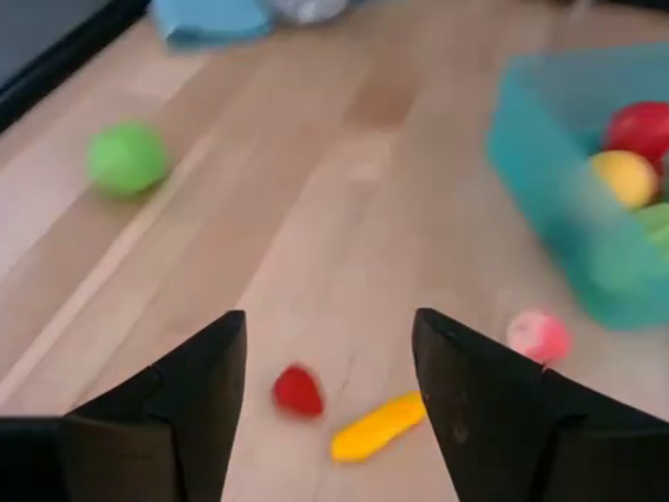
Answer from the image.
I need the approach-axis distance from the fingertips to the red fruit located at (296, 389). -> 0.089 meters.
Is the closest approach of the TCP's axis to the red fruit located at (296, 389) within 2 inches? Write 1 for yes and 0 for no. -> 0
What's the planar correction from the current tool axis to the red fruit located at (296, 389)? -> 0.003 meters to the left, 0.082 meters down.
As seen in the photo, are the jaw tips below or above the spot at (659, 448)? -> Above.
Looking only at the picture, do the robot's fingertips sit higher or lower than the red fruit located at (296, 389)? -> Higher.
